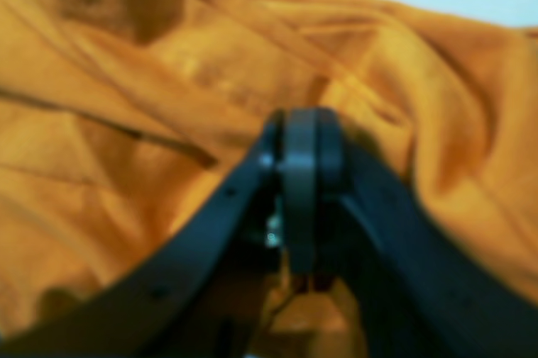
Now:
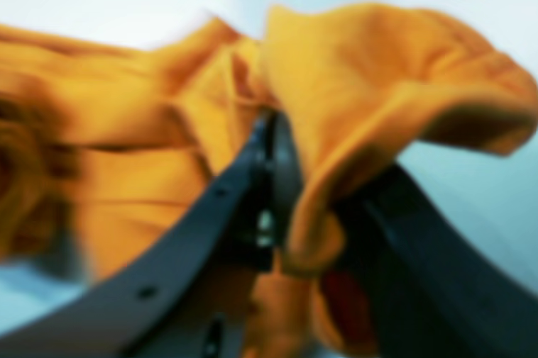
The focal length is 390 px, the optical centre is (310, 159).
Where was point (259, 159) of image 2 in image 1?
on the gripper
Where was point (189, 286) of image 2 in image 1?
on the gripper
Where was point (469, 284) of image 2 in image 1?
on the gripper
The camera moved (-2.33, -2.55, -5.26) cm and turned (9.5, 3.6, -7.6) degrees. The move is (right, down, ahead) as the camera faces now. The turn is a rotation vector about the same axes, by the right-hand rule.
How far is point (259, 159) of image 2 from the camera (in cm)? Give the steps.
Same point in image 1: it moves with the camera, so can't triangulate
Depth ≈ 9.5 cm
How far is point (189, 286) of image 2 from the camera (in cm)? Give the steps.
Same point in image 1: it moves with the camera, so can't triangulate
Depth ≈ 5.8 cm
